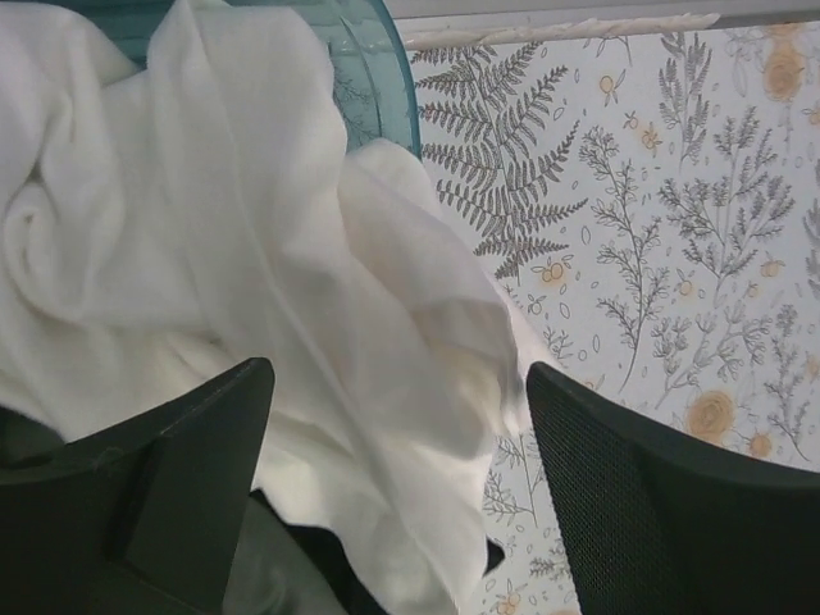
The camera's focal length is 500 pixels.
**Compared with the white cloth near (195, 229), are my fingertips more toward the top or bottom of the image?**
Bottom.

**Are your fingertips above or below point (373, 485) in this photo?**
Above.

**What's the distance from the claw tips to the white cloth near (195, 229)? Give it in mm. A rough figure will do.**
~88mm.

